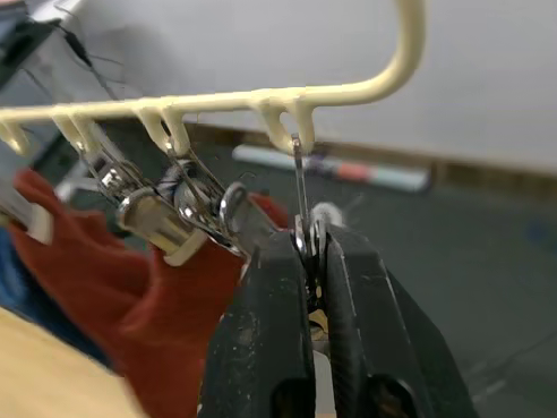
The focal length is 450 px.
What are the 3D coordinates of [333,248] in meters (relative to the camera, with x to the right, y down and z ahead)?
(0.011, 0.008, 0.088)

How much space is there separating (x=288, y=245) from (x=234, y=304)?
1.9 cm

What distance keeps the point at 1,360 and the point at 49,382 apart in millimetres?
73

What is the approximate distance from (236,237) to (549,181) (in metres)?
1.10

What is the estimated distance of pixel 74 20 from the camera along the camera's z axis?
3.319ft

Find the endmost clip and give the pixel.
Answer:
[300,221]

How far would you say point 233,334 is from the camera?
6.7 centimetres

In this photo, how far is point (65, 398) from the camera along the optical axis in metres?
0.37

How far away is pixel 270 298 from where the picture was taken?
0.07 metres

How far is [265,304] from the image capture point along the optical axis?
70 millimetres

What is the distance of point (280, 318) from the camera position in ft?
0.22

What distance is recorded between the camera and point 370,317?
0.224ft

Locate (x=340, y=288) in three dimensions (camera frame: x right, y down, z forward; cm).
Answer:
(1.1, 1.4, 7.7)

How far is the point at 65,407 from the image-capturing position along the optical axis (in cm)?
36.3

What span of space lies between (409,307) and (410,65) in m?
0.05
